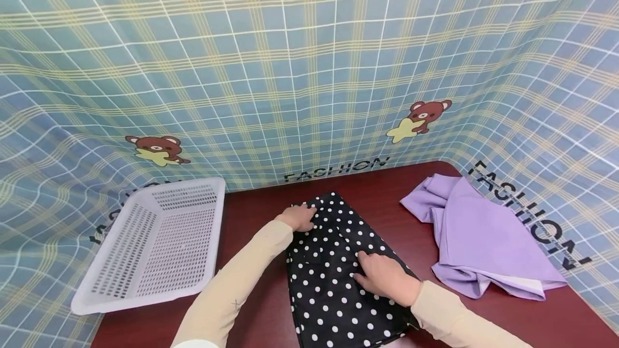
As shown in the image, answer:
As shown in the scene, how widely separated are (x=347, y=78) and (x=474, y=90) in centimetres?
32.3

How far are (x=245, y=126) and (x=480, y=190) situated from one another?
72.1 centimetres

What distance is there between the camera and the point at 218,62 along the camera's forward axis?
0.369 metres

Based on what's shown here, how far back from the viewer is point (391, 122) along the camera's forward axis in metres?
0.553

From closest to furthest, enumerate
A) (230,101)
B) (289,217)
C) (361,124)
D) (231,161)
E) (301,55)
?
1. (301,55)
2. (230,101)
3. (289,217)
4. (361,124)
5. (231,161)

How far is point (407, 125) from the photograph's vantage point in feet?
1.898

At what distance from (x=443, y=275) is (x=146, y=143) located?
73.2 centimetres

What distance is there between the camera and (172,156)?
0.549m

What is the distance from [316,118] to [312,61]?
0.434 ft

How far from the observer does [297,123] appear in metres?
0.491

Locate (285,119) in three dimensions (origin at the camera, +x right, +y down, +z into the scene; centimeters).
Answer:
(-4.8, -12.8, 47.9)

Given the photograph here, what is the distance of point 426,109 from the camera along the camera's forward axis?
1.786 feet

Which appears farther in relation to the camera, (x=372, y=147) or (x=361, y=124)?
(x=372, y=147)

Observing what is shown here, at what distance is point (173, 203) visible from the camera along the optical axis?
680 millimetres

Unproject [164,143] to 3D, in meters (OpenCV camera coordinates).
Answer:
(-0.317, -0.075, 0.502)

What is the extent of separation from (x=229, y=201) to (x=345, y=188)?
1.268ft

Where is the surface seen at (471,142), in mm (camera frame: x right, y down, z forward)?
(495, -105, 686)

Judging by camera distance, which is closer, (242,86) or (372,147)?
(242,86)

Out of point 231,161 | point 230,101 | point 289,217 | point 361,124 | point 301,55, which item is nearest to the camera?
point 301,55

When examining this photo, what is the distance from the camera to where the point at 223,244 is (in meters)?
0.615

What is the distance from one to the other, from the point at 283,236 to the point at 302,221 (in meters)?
0.080

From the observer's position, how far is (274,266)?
55.0cm
